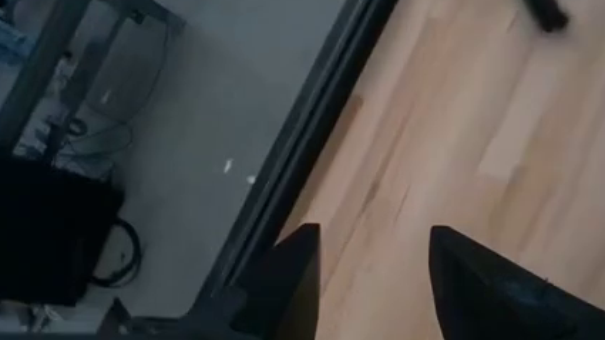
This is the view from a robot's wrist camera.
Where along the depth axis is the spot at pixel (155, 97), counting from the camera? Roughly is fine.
2.4 m
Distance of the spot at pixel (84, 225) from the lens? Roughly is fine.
2.1 m
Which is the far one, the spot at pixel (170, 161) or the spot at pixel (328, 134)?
the spot at pixel (170, 161)
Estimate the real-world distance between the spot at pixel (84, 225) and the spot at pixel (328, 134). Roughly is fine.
2.0 m
